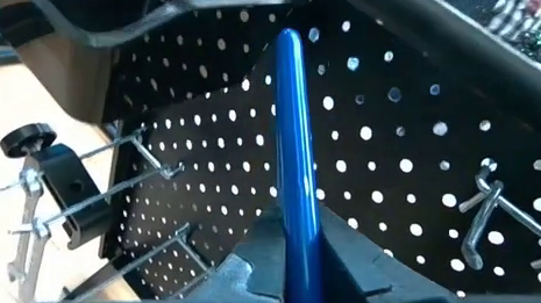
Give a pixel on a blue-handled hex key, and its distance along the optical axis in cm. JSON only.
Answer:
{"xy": [294, 167], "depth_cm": 9.2}

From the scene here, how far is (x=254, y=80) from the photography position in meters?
0.23

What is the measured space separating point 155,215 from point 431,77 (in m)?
0.28

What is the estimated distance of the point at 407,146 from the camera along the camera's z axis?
0.608 ft

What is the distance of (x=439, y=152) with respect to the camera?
0.18 meters

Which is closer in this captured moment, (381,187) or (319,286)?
(319,286)

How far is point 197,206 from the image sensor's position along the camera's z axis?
12.19 inches

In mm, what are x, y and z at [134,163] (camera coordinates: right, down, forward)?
(-125, 11, 342)

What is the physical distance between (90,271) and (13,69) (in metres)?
0.40

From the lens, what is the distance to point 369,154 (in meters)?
0.20

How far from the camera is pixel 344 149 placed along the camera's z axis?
0.21 m

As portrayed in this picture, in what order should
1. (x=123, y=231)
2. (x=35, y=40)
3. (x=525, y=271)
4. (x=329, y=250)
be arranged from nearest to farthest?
1. (x=329, y=250)
2. (x=35, y=40)
3. (x=525, y=271)
4. (x=123, y=231)

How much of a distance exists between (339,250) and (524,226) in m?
0.13

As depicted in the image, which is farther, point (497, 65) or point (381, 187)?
point (381, 187)

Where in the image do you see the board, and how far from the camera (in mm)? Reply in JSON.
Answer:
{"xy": [405, 180], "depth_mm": 191}

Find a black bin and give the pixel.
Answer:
[57, 9]

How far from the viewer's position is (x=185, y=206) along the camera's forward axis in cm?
32.1

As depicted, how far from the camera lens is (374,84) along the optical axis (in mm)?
185

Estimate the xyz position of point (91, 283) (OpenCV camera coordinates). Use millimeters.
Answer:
(-209, 155, 431)

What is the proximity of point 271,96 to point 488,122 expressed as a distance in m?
0.11

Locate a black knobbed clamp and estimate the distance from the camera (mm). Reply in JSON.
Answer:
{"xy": [57, 180], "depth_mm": 256}
